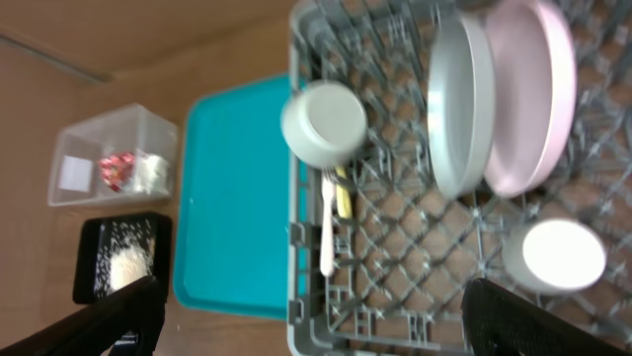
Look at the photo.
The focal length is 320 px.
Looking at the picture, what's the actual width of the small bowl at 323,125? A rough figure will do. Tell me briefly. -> 11 centimetres or so.
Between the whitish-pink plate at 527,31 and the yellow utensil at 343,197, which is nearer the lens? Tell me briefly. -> It's the whitish-pink plate.
